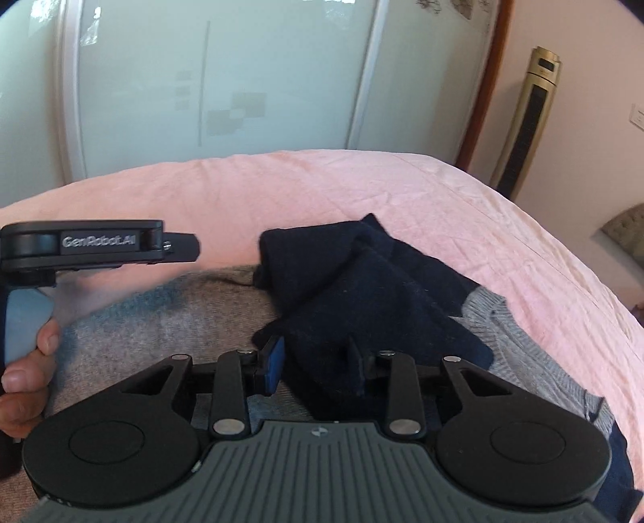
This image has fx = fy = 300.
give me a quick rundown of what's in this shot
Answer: A black gripper is over navy and grey clothing on a pink-covered bed, with a hand holding another device at the left and frosted sliding doors behind.
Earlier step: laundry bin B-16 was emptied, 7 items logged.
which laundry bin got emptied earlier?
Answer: Bin B-16 was emptied.
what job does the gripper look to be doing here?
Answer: Handling or folding clothes on a bed
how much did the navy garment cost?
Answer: Can't tell from the photo
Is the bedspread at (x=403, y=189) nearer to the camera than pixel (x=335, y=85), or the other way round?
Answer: The bedspread at (x=403, y=189).
